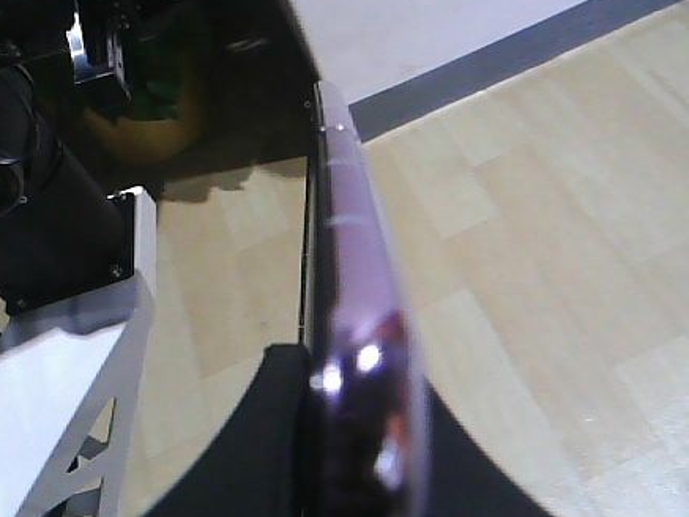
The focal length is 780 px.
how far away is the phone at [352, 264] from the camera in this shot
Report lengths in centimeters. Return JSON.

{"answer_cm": 10.2}

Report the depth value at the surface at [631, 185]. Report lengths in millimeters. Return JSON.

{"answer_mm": 1421}

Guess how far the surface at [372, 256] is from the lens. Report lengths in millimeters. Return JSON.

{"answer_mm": 104}

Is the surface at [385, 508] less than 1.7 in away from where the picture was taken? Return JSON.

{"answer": false}

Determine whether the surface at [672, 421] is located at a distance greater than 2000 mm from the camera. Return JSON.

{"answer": false}

